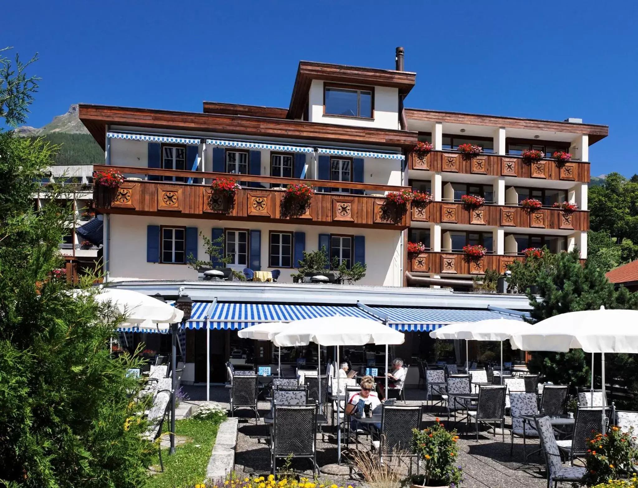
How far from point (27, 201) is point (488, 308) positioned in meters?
19.4

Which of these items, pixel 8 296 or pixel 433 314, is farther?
pixel 433 314

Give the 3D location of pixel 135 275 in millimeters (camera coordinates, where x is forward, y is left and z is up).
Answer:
(23531, 6709, -1144)

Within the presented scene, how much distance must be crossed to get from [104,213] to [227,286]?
5.93 metres

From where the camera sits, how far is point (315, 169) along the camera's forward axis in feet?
82.2

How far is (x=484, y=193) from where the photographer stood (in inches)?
1396

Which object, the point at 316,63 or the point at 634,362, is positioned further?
the point at 316,63

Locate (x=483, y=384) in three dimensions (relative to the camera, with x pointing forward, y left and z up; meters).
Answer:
(15.25, -3.88, -3.32)

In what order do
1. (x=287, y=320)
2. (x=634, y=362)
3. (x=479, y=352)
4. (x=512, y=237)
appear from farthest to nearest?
1. (x=512, y=237)
2. (x=479, y=352)
3. (x=287, y=320)
4. (x=634, y=362)

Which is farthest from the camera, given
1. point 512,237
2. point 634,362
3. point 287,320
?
point 512,237

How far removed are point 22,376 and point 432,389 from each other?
1282 centimetres

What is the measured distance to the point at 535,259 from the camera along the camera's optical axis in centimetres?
2881

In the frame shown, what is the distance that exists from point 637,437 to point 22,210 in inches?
289

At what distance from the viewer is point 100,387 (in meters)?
4.23

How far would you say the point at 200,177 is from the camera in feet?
78.6

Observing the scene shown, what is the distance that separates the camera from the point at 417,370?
21.6 meters

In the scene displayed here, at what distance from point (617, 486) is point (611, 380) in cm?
969

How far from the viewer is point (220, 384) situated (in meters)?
20.6

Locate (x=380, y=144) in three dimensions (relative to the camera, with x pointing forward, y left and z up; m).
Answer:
(26.33, -2.51, 4.06)

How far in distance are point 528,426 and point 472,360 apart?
39.7 feet

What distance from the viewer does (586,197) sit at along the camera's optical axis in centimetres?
3509

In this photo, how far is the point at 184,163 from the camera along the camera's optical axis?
81.6ft
